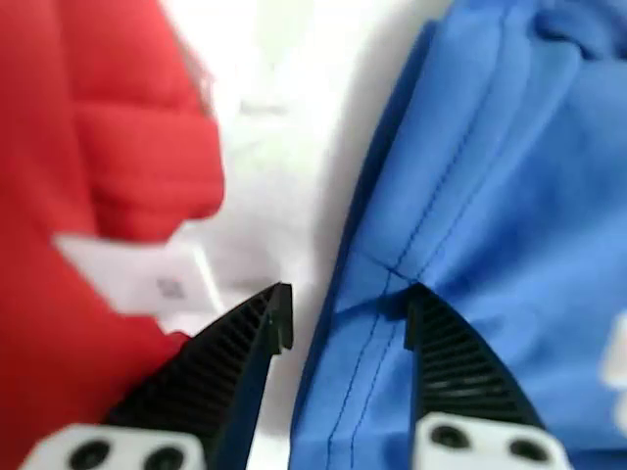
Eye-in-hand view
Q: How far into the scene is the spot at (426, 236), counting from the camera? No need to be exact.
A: 11 centimeters
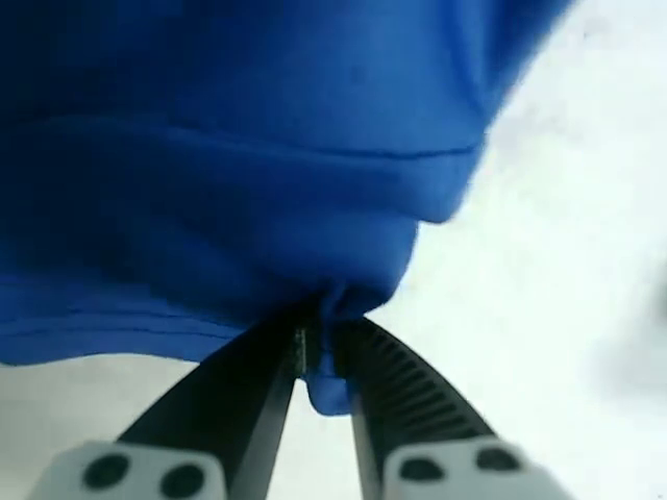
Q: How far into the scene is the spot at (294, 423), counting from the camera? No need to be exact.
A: 15 centimeters
